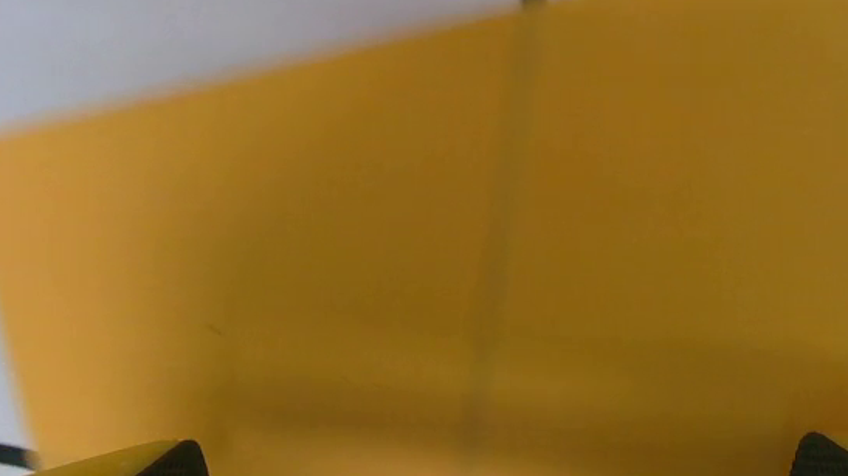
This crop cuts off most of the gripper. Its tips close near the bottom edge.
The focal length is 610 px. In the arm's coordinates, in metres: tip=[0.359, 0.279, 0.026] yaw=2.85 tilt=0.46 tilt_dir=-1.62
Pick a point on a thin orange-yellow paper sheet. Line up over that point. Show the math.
Thin orange-yellow paper sheet: at (496, 300)
Spot straight below the gripper: (503, 450)
Gap right in the picture ≈ 0.000 m
Gap up in the picture ≈ 0.026 m
Picture right, in the arm's axes = (cos(yaw), sin(yaw)) = (cos(2.85), sin(2.85)) = (-0.958, 0.287)
Picture up, in the arm's axes = (-sin(yaw), cos(yaw)) = (-0.287, -0.958)
Move = gap right × picture right + gap up × picture up = 0.000 × (-0.958, 0.287) + 0.026 × (-0.287, -0.958) = (-0.007, -0.025) m
New position = tip + move = (0.359, 0.279) + (-0.007, -0.025) = (0.352, 0.254) m
Distance to move = √((-0.007)² + (-0.025)²) = 0.026 m
Lined up already (within 0.02 m)? 0.026 ≥ 0.02, so no
